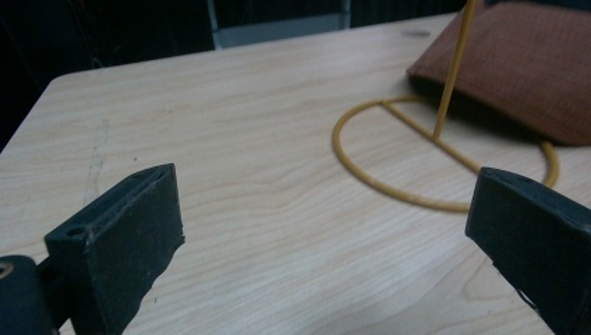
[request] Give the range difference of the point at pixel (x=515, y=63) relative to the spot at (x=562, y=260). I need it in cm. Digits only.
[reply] 17.7
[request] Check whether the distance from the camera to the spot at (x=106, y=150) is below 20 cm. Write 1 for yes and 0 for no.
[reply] 0
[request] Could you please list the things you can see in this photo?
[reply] I can see a light wooden table, a yellowish wire stand, a brown textured item and two dark gripper jaws.
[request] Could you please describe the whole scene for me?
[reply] The view looks across a light wood-grain tabletop, with the dark jaws of a gripper at the left and right edges. Towards the right there is a yellowish wire base with a round outline, a crossbar and an upright rod. Behind it is a brown, textured item, and the background beyond the table is dark.
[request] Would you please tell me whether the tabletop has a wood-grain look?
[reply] Yes, the tabletop has a light wood-grain look.
